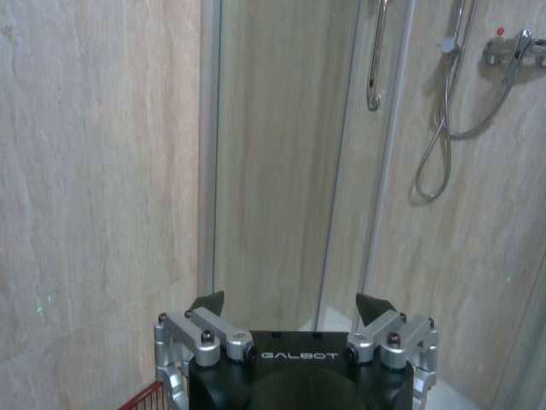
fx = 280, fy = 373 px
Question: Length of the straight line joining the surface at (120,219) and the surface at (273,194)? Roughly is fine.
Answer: approximately 0.38m

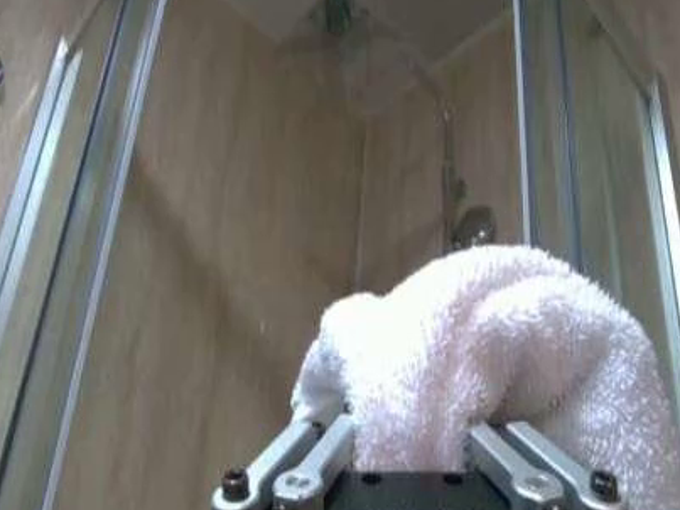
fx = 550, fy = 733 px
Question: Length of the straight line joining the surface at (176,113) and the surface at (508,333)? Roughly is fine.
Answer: approximately 1.25m

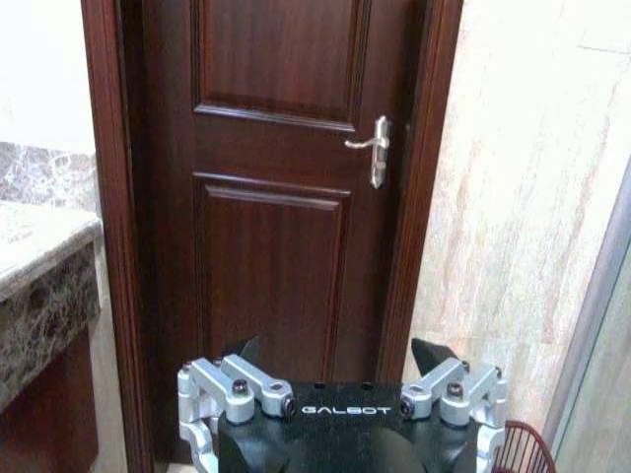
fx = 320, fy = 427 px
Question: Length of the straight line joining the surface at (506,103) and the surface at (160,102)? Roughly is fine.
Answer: approximately 0.82m

